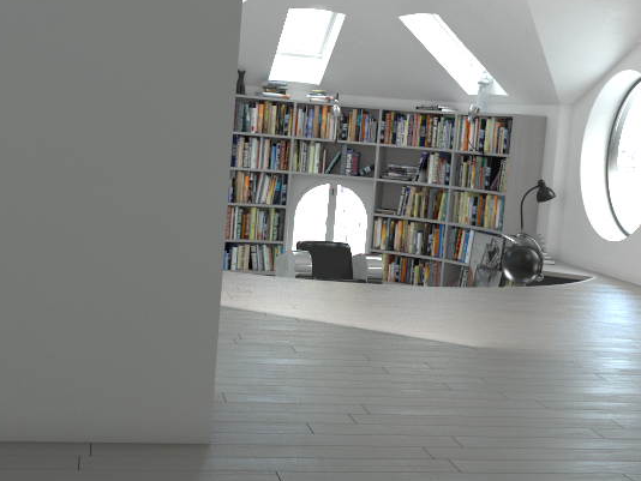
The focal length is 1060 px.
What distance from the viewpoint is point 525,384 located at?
180 inches

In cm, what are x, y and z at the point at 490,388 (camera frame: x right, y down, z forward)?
(71, 62, 444)

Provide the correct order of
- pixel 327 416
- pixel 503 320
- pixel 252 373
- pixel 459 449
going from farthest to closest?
pixel 503 320 > pixel 252 373 > pixel 327 416 > pixel 459 449

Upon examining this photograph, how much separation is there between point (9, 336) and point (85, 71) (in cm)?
82

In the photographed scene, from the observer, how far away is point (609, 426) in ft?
13.0

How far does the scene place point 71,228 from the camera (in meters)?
3.20

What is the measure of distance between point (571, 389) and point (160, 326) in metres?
2.04

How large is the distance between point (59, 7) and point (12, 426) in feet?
4.12

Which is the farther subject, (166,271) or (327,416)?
(327,416)

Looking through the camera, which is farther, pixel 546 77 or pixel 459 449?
pixel 546 77

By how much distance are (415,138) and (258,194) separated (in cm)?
180

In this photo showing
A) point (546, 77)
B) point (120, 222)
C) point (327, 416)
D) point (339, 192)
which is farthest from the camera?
point (339, 192)

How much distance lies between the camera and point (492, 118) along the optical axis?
10.6 metres

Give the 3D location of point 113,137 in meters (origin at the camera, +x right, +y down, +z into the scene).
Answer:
(-0.62, -0.31, 3.20)

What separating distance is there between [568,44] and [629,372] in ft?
14.8

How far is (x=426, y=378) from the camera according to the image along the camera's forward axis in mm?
4533

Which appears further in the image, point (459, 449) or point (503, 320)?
point (503, 320)

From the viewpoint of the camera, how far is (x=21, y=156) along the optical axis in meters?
3.15

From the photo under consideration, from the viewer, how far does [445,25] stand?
10.8 metres

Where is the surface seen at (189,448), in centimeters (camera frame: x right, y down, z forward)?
(-40, 64, 330)

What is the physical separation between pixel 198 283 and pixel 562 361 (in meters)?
2.44

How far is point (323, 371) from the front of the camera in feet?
14.8

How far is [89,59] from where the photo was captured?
316 centimetres
